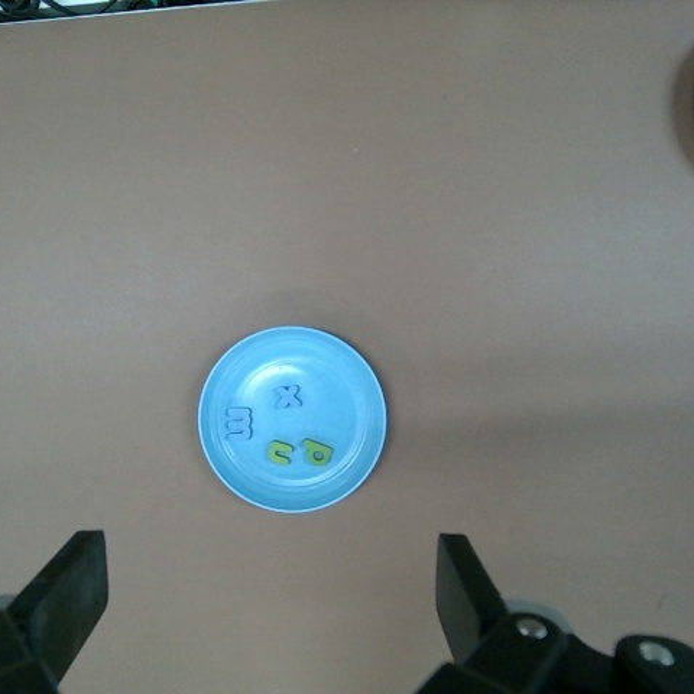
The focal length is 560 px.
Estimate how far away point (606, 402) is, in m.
0.608
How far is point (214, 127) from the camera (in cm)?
60.6
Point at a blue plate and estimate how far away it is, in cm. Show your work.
Location: (346, 376)
Edges: (198, 420), (386, 420)
Size in pixels = 386 − 198 = 188 px
Physical size ≈ 20.1 cm
Distance = focal length × physical size / size in pixels = 560 × 20.1 / 188 = 59.9 cm
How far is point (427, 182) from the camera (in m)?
0.603
